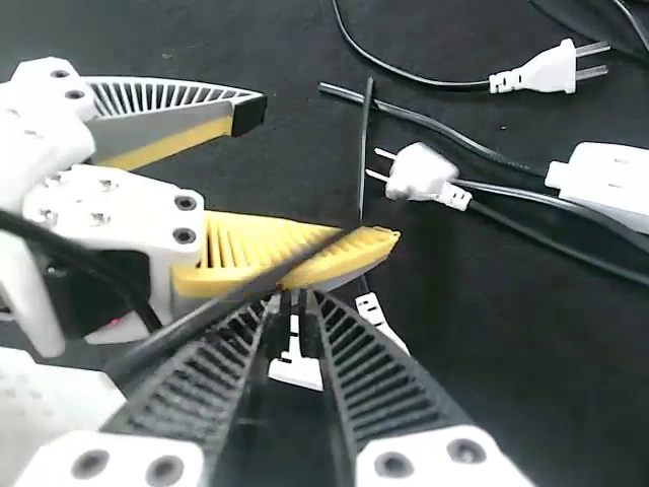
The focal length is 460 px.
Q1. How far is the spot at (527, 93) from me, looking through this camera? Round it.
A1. About 0.24 meters

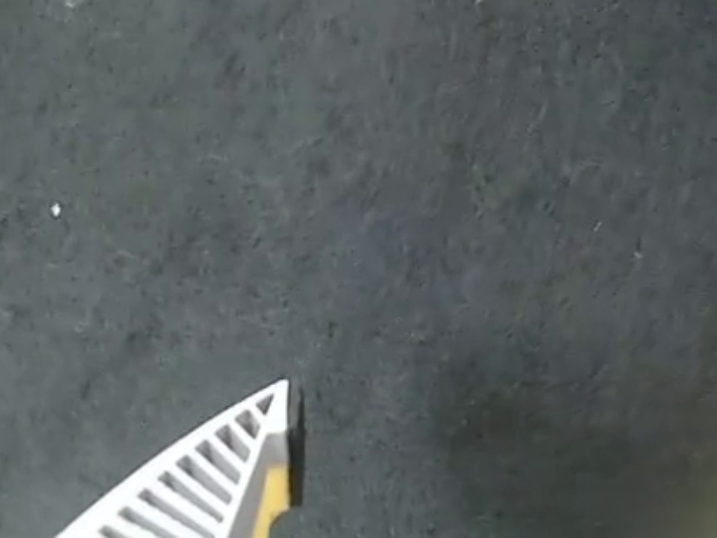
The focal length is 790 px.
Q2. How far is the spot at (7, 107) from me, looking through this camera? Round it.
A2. About 0.19 meters

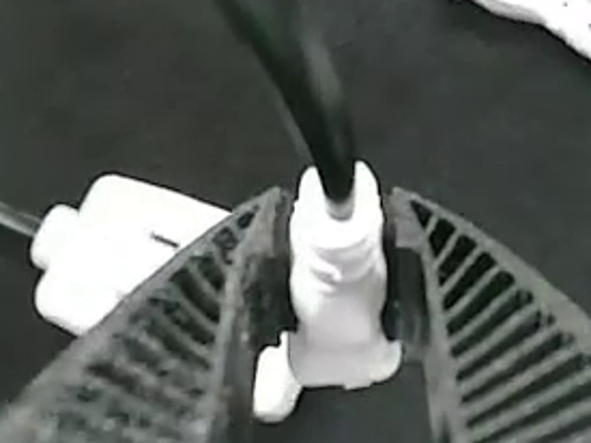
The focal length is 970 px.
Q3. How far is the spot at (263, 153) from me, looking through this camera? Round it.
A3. About 0.21 meters

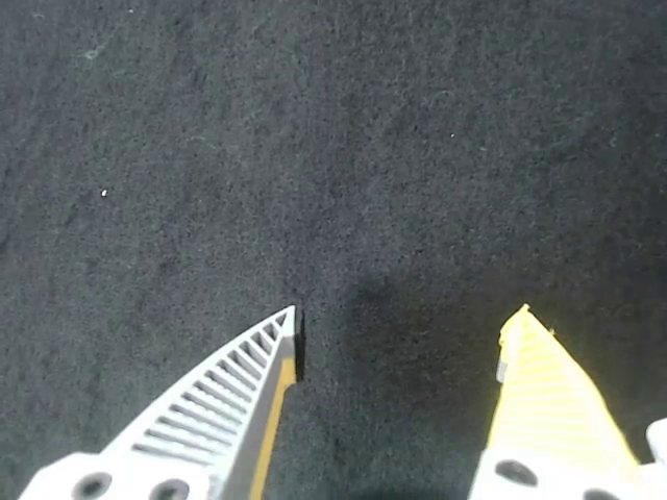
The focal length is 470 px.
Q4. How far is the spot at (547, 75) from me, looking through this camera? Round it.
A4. About 0.13 meters

